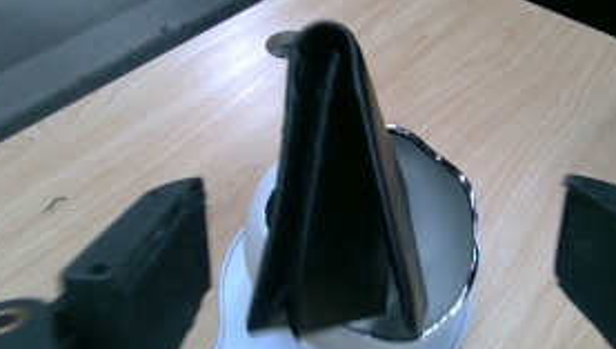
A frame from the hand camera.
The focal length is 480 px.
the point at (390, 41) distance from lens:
20.1 inches.
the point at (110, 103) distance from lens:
18.0 inches.
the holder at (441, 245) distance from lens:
11.9 inches.
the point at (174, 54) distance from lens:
19.7 inches.
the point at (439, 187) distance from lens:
11.6 inches.
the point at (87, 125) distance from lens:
17.3 inches.
